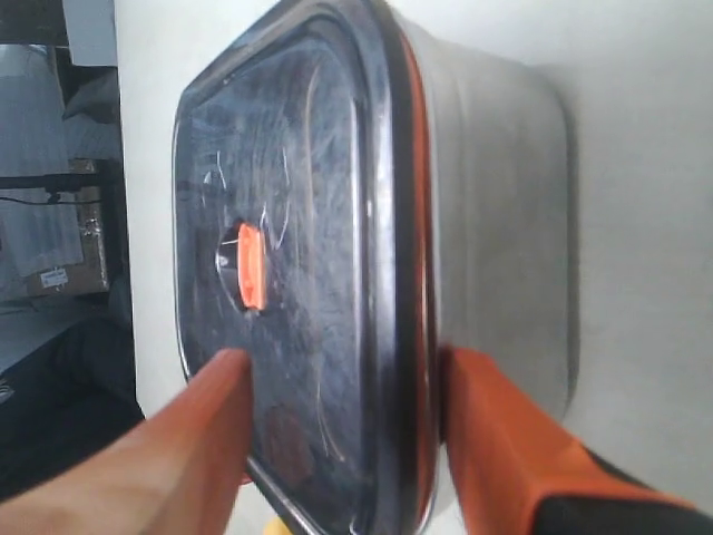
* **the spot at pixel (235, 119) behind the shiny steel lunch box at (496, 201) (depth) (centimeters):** 3.3
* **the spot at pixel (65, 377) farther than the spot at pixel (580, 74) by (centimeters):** 87.2
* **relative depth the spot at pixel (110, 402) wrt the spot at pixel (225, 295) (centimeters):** 81.3
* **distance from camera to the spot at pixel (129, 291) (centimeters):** 97.6
